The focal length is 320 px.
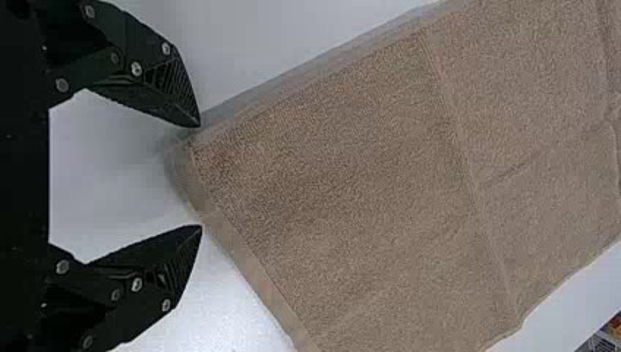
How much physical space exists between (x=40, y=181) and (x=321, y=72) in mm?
166

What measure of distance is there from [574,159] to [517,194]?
0.082 metres

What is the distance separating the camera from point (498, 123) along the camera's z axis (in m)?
0.281

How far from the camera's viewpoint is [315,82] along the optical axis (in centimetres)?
21.6

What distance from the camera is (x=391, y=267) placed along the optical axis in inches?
10.74

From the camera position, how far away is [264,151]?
21.4cm

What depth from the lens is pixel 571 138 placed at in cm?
31.9

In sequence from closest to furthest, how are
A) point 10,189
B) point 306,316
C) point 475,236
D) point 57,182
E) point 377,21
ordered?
point 10,189 < point 57,182 < point 377,21 < point 306,316 < point 475,236

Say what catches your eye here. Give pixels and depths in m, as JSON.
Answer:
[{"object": "towel", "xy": [352, 191], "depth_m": 0.244}]

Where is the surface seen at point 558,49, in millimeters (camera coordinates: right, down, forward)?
(222, -114, 287)

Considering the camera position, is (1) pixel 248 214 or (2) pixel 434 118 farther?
(2) pixel 434 118

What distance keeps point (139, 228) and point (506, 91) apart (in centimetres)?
30.6

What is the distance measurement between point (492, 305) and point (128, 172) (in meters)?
0.357

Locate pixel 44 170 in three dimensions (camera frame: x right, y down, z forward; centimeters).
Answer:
(-8.2, -0.1, 9.6)

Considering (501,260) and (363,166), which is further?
(501,260)

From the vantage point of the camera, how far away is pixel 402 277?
279 millimetres

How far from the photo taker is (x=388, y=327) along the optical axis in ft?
0.940

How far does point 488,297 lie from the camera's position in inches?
12.78
